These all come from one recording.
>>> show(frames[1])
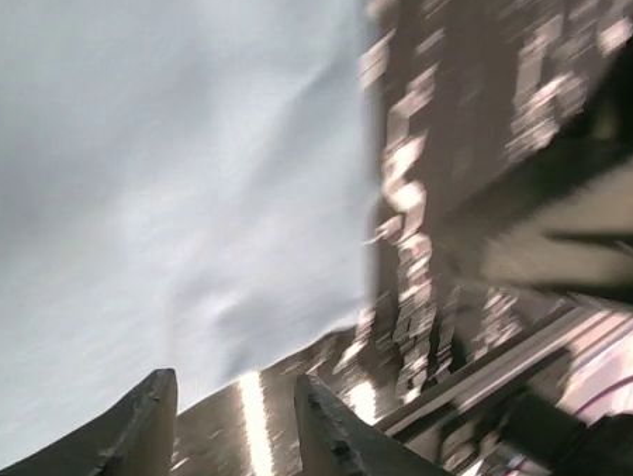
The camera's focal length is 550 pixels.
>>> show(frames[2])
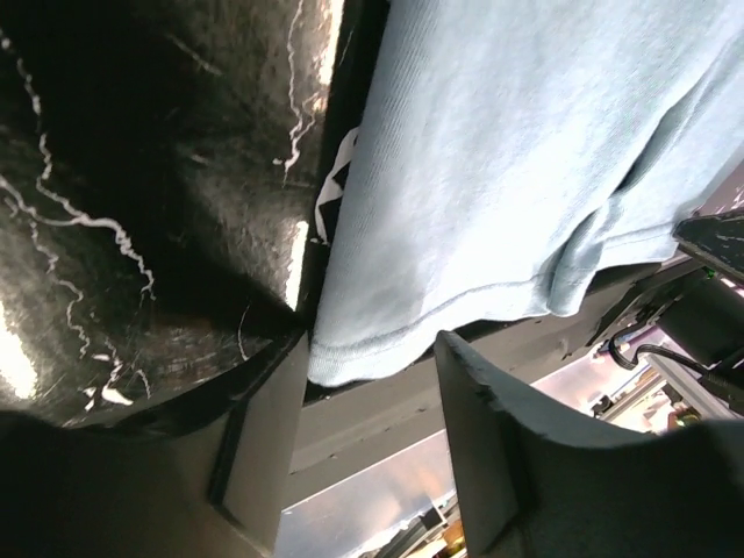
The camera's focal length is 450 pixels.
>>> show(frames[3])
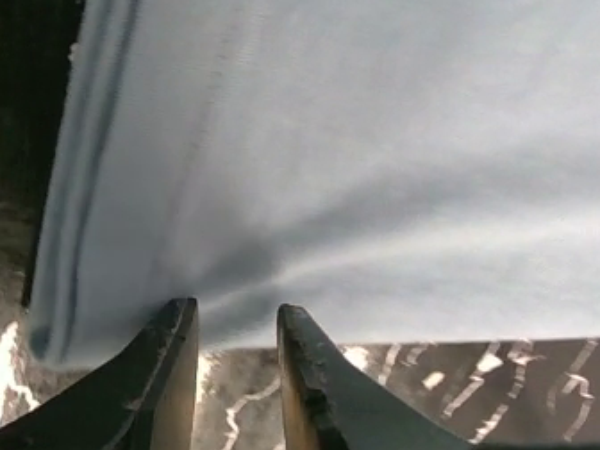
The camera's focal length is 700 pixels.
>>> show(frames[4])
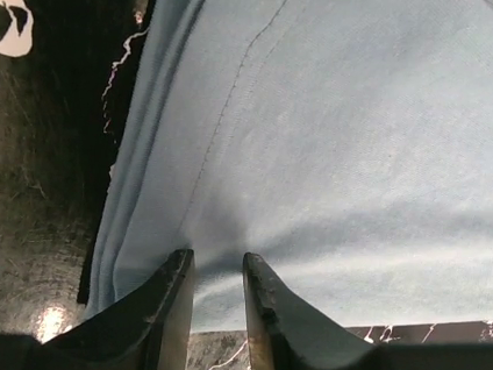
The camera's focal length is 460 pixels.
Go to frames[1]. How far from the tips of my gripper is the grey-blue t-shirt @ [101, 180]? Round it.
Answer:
~5 inches.
